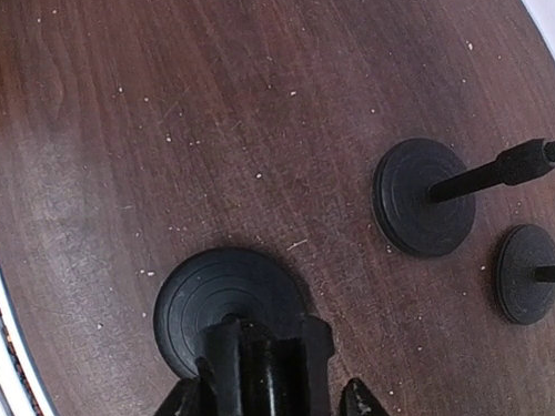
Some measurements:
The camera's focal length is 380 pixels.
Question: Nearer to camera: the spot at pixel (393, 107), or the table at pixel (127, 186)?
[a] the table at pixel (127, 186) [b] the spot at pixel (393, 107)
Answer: a

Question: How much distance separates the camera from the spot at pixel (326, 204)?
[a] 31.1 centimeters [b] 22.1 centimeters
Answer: a

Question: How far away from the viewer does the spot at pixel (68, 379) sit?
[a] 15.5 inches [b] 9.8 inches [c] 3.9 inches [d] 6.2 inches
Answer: b

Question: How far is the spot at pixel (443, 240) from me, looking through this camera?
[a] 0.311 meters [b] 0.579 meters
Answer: a

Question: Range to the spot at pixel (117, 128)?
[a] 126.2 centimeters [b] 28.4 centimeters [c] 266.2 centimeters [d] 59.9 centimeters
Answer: b

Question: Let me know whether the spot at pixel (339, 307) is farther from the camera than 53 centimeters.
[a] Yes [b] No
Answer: b

